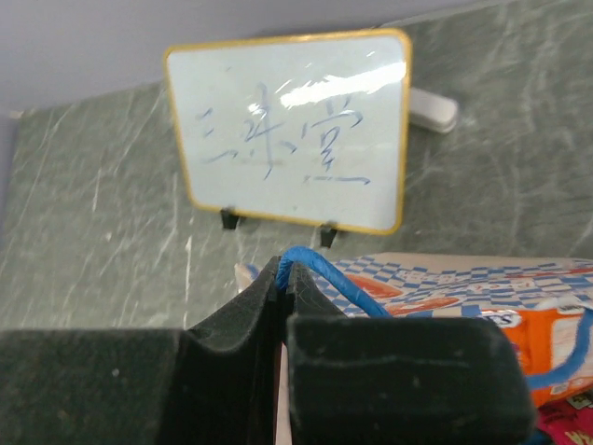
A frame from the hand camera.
From the lens, the spot at pixel (560, 147) is about 14.8 in away.
Looking at the spot at pixel (418, 73) and the spot at pixel (114, 392), what sits nearer the lens is the spot at pixel (114, 392).
In the real scene, the spot at pixel (498, 168) and the spot at pixel (418, 73) are separated by 6.0 in, point to point.
The spot at pixel (498, 168) sits 15.7 in from the camera.
The range from the camera to the spot at pixel (356, 49) is 13.7 in.
